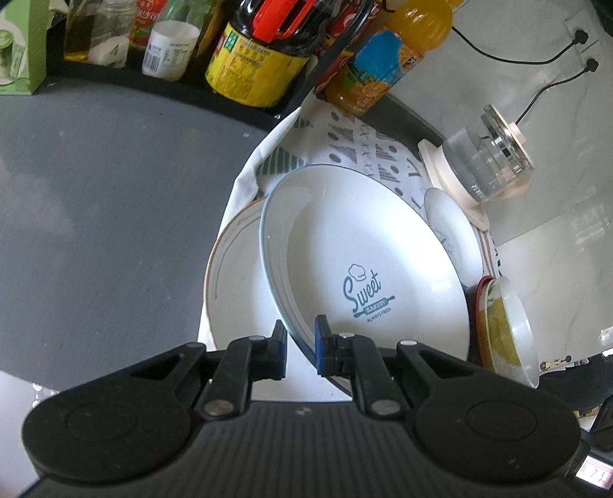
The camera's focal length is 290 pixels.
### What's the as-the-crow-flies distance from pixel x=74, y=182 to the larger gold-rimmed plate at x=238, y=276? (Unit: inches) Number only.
6.8

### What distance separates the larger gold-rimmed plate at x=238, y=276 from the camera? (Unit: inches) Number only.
8.6

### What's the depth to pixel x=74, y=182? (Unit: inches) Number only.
7.2

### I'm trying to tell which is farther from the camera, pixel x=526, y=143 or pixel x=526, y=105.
pixel x=526, y=143

